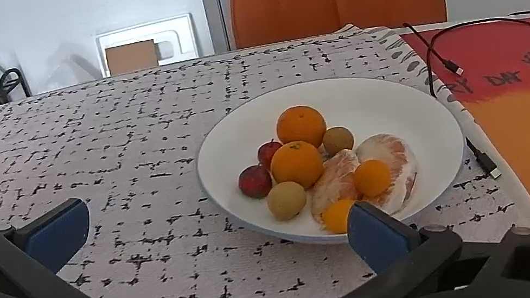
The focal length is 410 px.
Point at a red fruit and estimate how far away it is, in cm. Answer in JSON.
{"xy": [254, 182], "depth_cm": 30.1}
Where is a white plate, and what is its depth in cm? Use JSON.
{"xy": [368, 106], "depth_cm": 35.4}
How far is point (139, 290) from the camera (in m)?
0.25
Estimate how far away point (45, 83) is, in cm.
198.9
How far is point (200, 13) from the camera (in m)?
1.82
